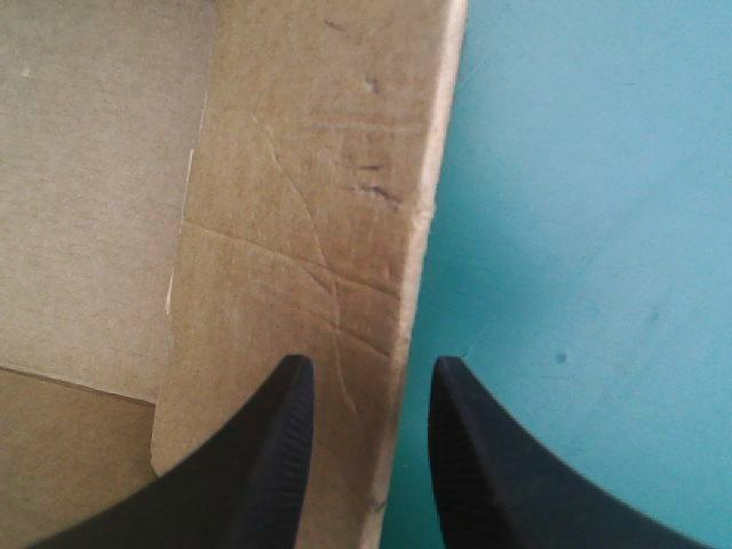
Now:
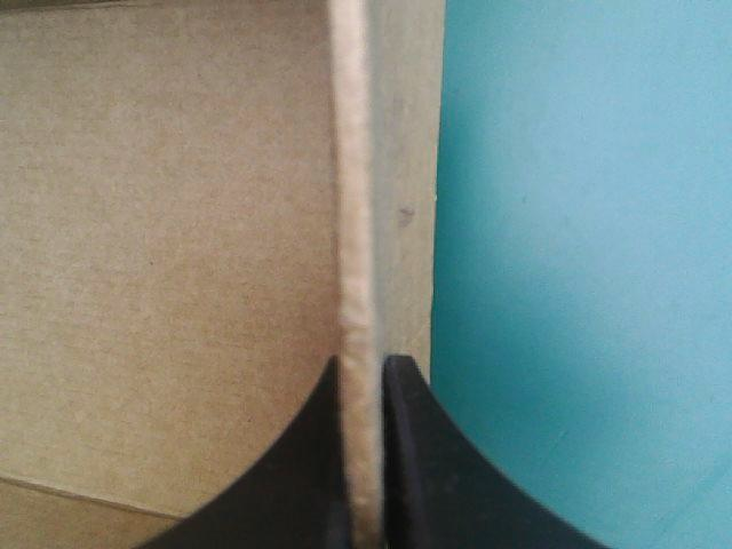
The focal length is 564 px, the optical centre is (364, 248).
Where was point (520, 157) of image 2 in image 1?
out of view
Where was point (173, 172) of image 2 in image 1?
out of view
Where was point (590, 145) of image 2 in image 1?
out of view
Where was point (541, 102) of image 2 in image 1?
out of view
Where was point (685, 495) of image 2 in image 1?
[598, 246]
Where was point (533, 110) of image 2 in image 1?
out of view
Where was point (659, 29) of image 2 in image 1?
out of view
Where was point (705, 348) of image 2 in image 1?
[621, 119]
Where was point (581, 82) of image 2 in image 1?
out of view
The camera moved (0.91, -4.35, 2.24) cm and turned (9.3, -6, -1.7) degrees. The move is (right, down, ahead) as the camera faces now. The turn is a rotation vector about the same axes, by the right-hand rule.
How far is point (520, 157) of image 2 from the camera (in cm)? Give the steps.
In image 1: out of view, so can't triangulate
Estimated depth ≈ 20.4 cm
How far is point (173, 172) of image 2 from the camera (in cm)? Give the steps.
In image 1: out of view, so can't triangulate
Estimated depth ≈ 18.0 cm
